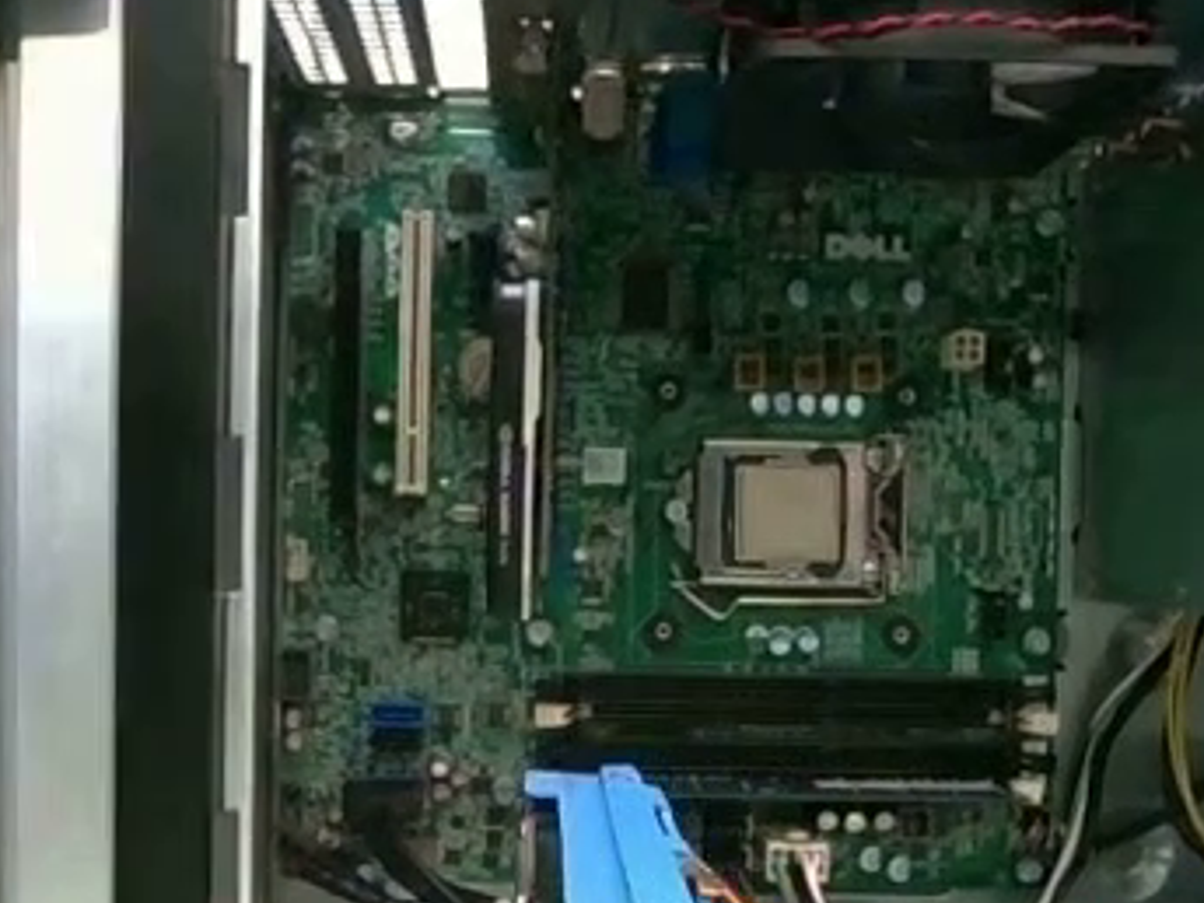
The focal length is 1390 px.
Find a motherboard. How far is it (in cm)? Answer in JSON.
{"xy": [670, 463], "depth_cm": 43.2}
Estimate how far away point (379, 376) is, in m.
0.427
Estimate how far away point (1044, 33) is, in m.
0.288
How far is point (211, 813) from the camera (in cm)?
27.9
